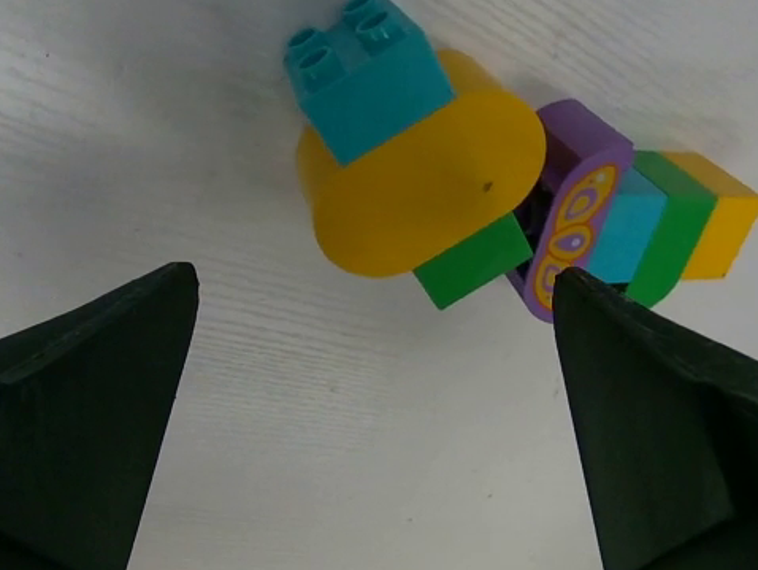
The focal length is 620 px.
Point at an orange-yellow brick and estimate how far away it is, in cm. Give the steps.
Location: (739, 205)
Opposite edges: (711, 162), (727, 268)
Apparent size = √((727 − 711)² + (268 − 162)²) = 107 px
True size ≈ 3.6 cm
Distance from the camera = focal length × true size ÷ apparent size = 620 × 3.6 ÷ 107 = 20.9 cm
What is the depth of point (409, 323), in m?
0.22
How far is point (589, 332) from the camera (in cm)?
12.0
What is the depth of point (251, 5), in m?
0.15
